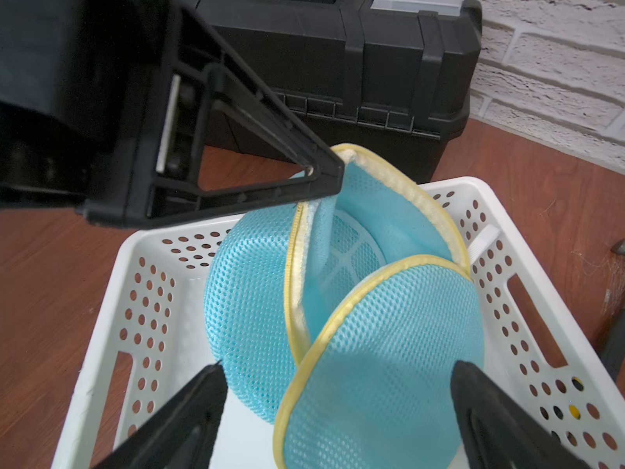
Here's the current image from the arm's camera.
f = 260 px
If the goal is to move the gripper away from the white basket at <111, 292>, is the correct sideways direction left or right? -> right
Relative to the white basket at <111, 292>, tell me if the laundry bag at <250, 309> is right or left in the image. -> right
